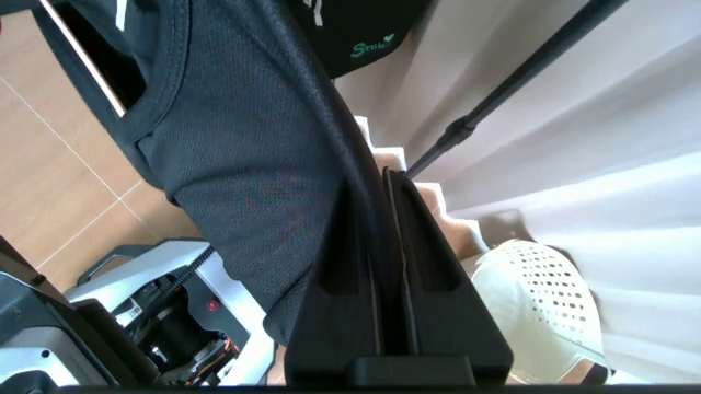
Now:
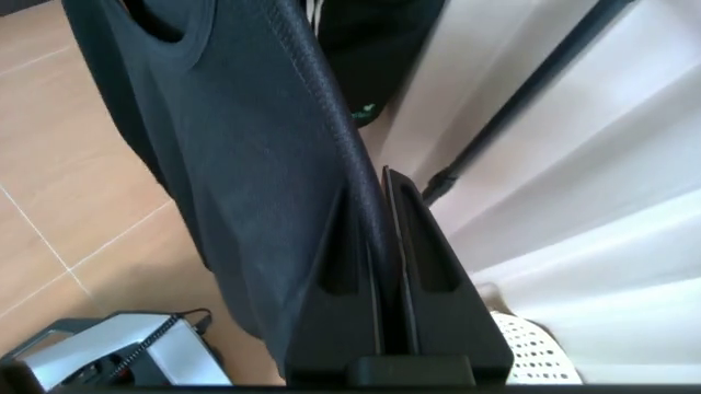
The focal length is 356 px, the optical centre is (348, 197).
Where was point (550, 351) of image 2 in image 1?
[567, 273]
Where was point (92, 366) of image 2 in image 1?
[152, 283]
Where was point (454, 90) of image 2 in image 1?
[483, 15]
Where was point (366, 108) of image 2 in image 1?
[386, 39]
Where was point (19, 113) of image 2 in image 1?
[43, 47]
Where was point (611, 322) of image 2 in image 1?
[630, 255]
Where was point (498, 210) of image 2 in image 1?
[526, 142]
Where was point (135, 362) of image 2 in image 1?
[186, 281]
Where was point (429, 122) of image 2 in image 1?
[456, 49]
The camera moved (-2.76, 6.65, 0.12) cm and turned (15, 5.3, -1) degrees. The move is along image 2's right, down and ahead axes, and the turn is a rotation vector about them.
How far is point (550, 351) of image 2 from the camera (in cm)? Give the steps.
In image 1: (567, 273)
Lens distortion: small
Without the rotation = (567, 273) rotated by (-15, -5.3, 1) degrees = (540, 375)
Parallax in y = 375 - 351 = 24 px
Pixels from centre = 375 - 197 = 178 px
Depth = (focal length · move down - pixels from centre · move ahead) / parallax = (356 · 6.65 - 178 · 0.12) / 24 = (2367.4 - 21.36) / 24 = 2346.04 / 24 = 97.8 cm
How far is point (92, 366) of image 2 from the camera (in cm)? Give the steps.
In image 1: (152, 283)
Lens distortion: small
Without the rotation = (152, 283) rotated by (-15, -5.3, 1) degrees = (79, 396)
Parallax in y = 396 - 366 = 30 px
Pixels from centre = 396 - 197 = 199 px
Depth = (focal length · move down - pixels from centre · move ahead) / parallax = (356 · 6.65 - 199 · 0.12) / 30 = (2367.4 - 23.88) / 30 = 2343.52 / 30 = 78.1 cm
